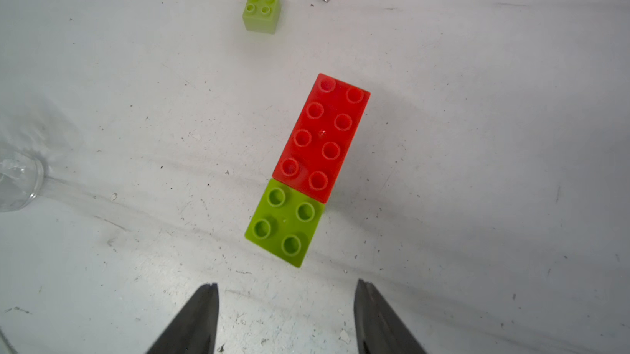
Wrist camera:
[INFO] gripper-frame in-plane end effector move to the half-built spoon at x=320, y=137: right 17 millimetres, up 32 millimetres
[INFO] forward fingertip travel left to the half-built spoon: 65 millimetres
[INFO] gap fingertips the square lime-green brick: 36 millimetres
